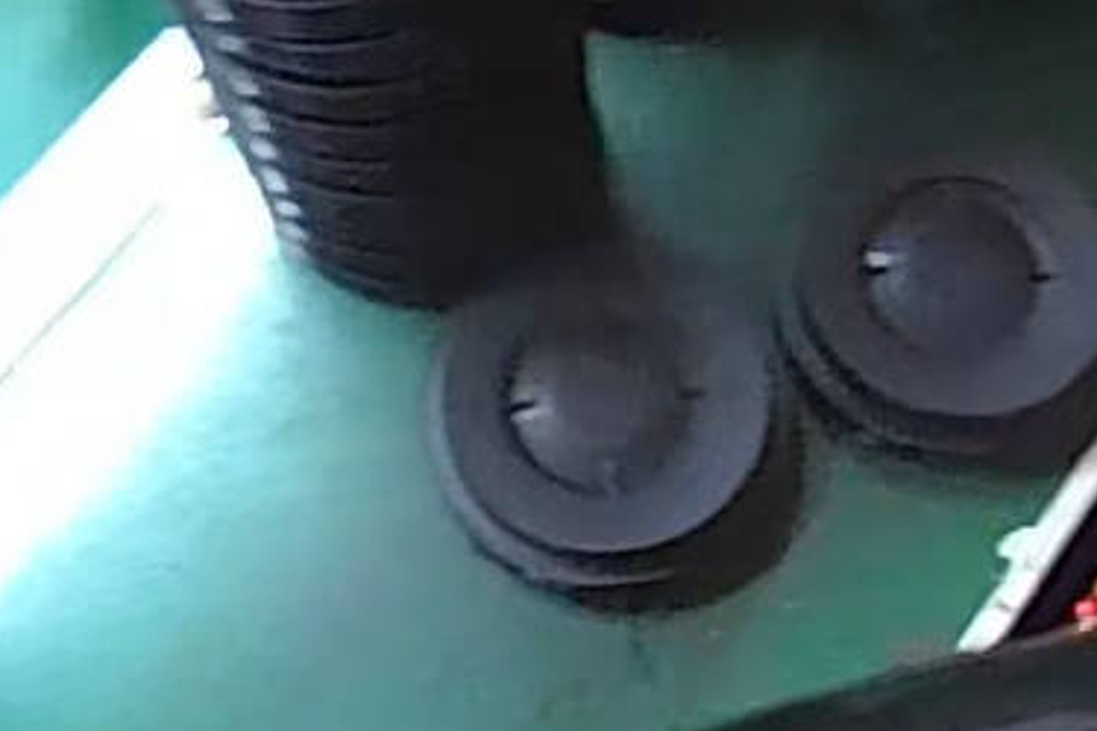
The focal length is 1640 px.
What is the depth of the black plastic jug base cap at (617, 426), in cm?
55.4
